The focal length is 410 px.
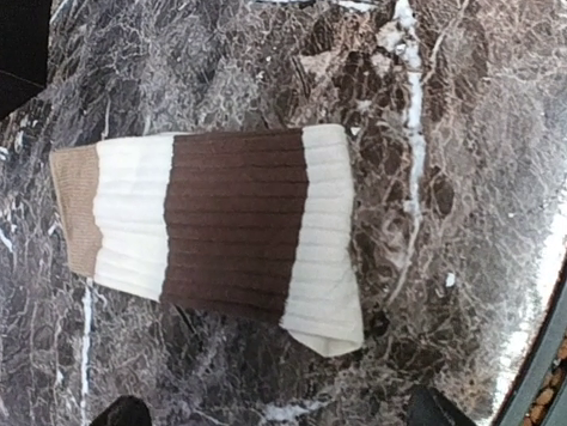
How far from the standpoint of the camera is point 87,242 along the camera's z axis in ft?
0.65

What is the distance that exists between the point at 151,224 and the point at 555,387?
0.19 m

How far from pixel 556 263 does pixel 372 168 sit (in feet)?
0.27

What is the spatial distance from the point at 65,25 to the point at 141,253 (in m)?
0.19

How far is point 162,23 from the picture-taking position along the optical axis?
210mm

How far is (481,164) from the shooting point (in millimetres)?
146

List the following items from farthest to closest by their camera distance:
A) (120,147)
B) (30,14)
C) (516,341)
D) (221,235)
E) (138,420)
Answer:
(30,14) → (120,147) → (221,235) → (516,341) → (138,420)

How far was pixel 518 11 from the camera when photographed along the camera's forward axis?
0.14 meters

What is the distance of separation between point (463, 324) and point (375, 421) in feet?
0.17

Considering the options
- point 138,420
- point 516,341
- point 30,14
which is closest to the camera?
point 138,420

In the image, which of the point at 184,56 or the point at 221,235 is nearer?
the point at 221,235

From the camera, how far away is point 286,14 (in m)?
0.18

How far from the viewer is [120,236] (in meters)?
0.19

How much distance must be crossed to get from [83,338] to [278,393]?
4.83 inches

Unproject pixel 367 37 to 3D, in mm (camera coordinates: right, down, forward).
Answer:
(37, -76, 166)

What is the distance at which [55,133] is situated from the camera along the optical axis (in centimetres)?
23.7

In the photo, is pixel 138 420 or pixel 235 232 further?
pixel 235 232

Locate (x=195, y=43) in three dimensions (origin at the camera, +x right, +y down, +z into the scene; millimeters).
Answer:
(-46, -89, 200)

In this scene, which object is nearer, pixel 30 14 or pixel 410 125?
pixel 410 125

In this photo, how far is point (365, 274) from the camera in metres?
0.16

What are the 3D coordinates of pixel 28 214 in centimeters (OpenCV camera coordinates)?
(-17.2, 0.3, 24.1)

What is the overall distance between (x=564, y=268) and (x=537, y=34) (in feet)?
0.31

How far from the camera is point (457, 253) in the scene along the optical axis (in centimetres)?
14.7
